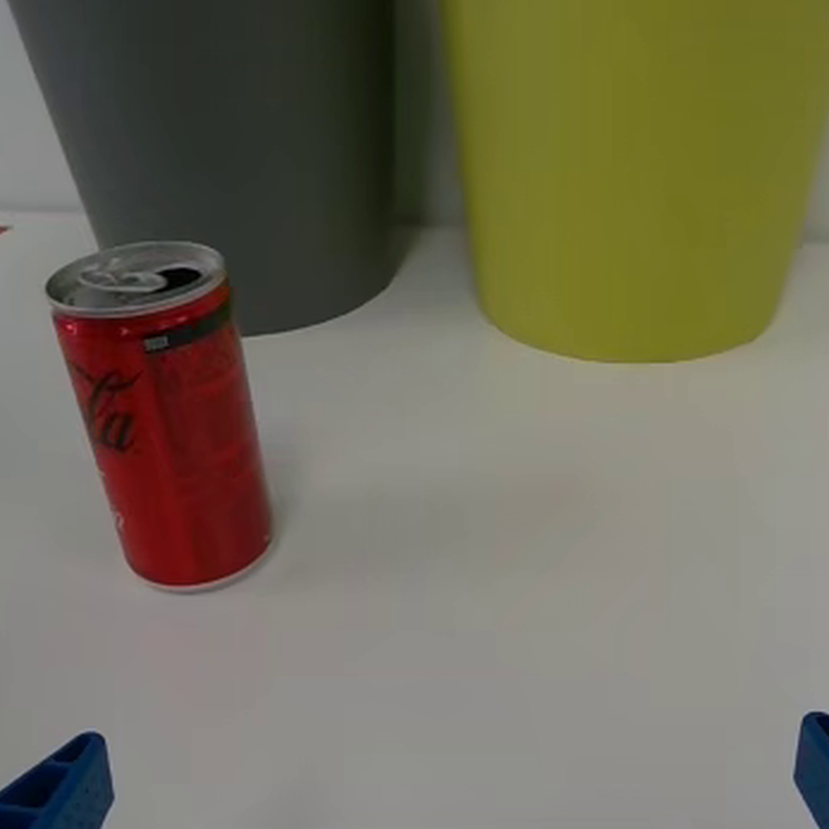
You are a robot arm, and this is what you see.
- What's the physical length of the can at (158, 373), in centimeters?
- Best guess, 11.0 cm.
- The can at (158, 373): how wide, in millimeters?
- That'd be about 49 mm.
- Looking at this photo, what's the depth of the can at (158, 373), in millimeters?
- About 264 mm from the camera.
